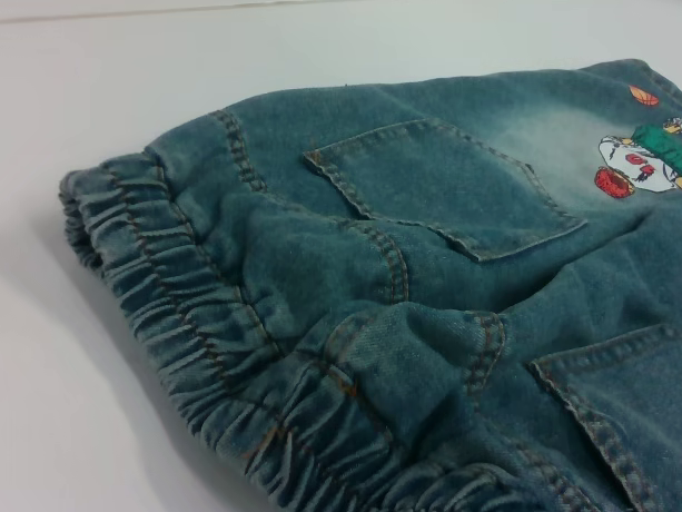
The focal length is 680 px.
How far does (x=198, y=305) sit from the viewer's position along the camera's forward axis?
0.26m

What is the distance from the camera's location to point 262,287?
0.27 metres

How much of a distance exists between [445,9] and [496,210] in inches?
10.99

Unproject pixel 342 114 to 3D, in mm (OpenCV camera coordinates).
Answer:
(1, -79, 377)

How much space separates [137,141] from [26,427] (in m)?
0.16

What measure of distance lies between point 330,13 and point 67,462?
1.263ft

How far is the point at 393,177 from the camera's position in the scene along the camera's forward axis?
1.180 ft

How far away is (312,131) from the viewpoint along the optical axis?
357 millimetres

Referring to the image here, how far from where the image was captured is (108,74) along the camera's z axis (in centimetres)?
36.4

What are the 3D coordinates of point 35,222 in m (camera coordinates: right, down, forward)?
(-0.124, -0.014, 0.276)

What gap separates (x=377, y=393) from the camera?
228mm

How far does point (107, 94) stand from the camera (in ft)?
1.15

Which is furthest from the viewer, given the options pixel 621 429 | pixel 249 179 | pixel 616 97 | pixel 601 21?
pixel 601 21

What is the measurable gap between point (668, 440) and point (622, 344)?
4.7cm

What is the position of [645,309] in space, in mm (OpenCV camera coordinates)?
(143, 25, 324)

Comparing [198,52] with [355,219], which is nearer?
[355,219]

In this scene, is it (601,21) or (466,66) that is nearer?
(466,66)

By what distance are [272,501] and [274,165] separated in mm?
169

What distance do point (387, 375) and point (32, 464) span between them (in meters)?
0.12

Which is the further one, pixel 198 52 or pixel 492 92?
pixel 492 92

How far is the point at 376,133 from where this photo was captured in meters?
0.38

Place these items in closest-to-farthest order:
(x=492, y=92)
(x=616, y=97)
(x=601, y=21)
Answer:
(x=492, y=92) < (x=616, y=97) < (x=601, y=21)

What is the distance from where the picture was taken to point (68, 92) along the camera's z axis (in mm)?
342
